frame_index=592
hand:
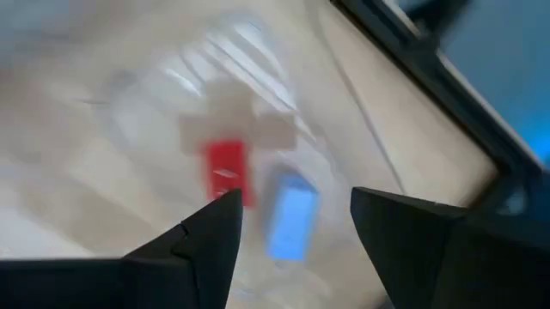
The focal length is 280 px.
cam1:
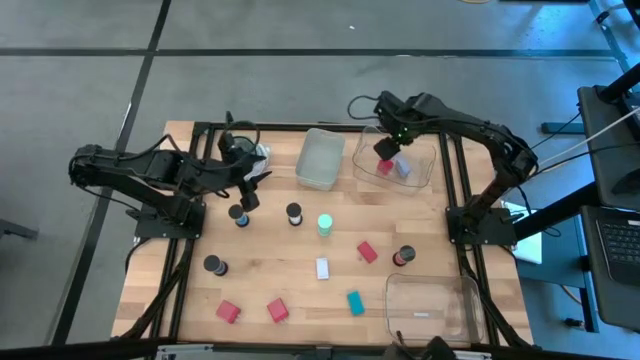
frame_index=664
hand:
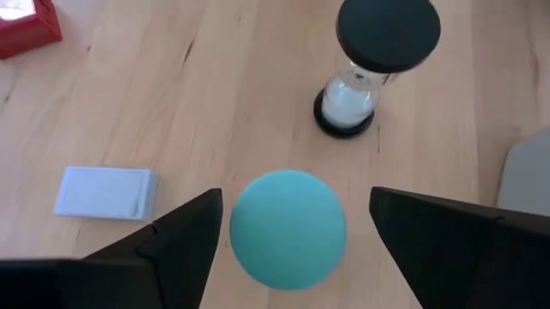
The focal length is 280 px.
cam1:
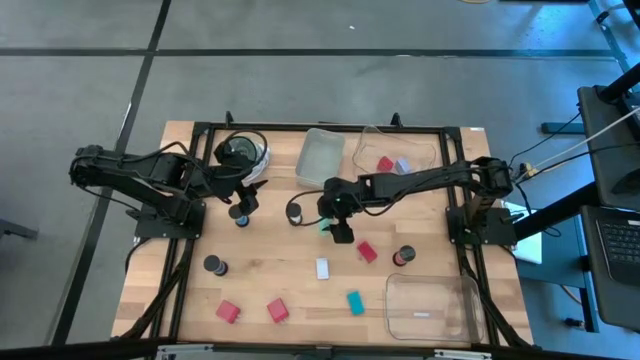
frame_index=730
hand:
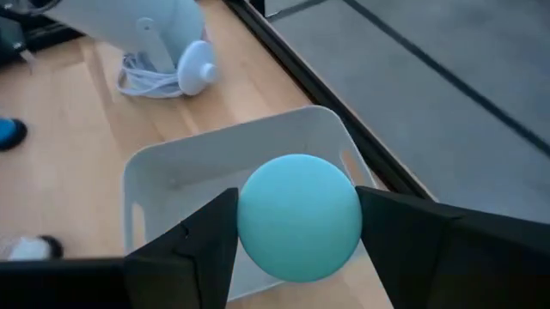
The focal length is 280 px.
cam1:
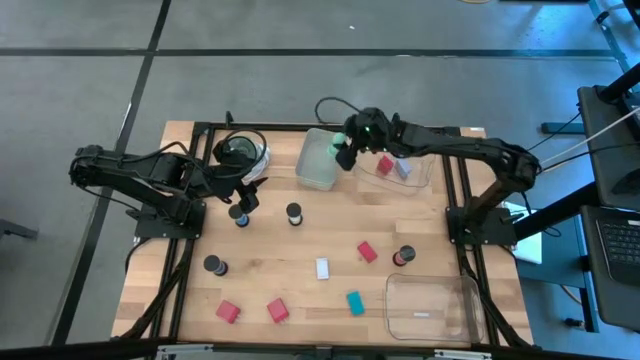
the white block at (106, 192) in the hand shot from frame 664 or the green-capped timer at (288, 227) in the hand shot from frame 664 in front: the green-capped timer
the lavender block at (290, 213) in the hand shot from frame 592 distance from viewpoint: 20.0 cm
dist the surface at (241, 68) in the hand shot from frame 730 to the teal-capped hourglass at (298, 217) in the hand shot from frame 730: 34.5 cm
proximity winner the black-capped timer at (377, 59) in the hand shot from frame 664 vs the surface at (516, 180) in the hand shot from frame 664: the black-capped timer at (377, 59) in the hand shot from frame 664
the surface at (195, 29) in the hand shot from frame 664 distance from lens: 24.6 cm
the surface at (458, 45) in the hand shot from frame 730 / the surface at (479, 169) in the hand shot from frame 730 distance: 85.1 cm
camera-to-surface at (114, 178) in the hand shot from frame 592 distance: 22.9 cm
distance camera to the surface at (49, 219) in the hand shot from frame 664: 20.2 cm
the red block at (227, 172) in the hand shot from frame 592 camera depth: 18.3 cm
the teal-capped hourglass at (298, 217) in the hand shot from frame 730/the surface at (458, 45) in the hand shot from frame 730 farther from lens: the surface at (458, 45) in the hand shot from frame 730
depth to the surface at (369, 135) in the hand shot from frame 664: 21.6 cm
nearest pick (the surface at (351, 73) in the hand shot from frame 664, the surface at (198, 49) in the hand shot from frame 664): the surface at (351, 73) in the hand shot from frame 664
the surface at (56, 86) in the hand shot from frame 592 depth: 21.1 cm
